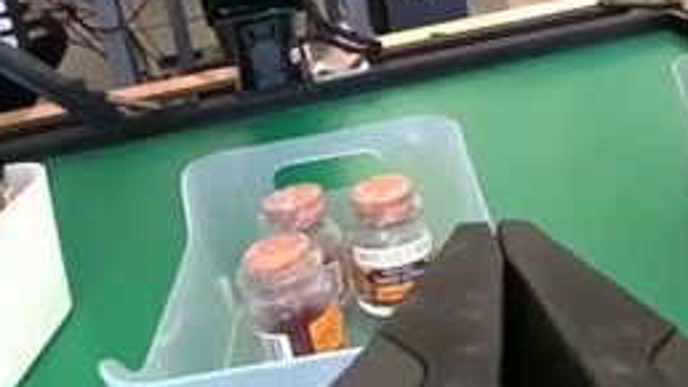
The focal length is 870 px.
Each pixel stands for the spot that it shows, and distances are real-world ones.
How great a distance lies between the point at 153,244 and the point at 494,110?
0.793ft

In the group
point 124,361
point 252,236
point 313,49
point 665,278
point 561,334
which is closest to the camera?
point 561,334

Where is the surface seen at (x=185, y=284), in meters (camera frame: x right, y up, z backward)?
(-0.068, -0.039, -0.388)

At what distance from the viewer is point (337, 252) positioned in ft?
1.408

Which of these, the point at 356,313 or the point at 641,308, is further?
the point at 356,313

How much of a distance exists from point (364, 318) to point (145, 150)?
310 mm

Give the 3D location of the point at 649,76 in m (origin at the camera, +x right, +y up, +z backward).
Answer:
(0.213, 0.082, -0.588)

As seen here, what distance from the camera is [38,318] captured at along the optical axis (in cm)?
45.1

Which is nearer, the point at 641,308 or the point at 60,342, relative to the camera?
the point at 641,308

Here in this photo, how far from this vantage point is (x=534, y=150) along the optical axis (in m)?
0.520

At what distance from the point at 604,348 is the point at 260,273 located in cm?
31.1

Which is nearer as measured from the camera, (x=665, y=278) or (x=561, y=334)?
(x=561, y=334)

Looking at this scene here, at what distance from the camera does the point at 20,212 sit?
0.433m

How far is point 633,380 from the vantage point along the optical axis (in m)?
0.066

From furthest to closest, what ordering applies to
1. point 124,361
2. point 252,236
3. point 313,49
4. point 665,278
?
point 313,49 → point 252,236 → point 124,361 → point 665,278

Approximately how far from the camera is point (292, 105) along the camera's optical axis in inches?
27.41

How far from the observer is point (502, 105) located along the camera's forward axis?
595mm

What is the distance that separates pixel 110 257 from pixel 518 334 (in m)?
0.443

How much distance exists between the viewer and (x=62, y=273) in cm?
47.7

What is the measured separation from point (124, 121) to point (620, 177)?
1.351ft

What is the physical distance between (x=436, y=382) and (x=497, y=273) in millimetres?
23

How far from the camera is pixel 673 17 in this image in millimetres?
682

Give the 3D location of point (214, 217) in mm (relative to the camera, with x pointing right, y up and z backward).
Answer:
(-65, -11, -451)
